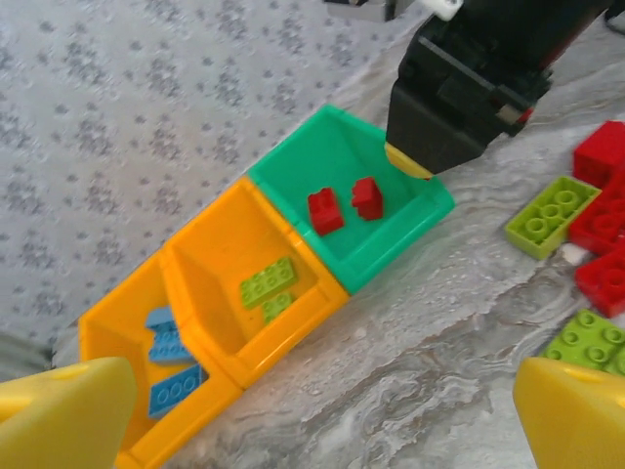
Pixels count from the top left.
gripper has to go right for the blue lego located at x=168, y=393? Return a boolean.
false
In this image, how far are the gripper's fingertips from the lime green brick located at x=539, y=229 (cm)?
26.8 centimetres
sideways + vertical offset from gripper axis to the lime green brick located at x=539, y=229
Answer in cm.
right: 16.9 centimetres, down: 5.1 centimetres
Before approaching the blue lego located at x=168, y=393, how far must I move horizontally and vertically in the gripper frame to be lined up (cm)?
left: 14.6 centimetres, down: 22.3 centimetres
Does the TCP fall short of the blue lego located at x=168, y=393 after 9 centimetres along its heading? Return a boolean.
true
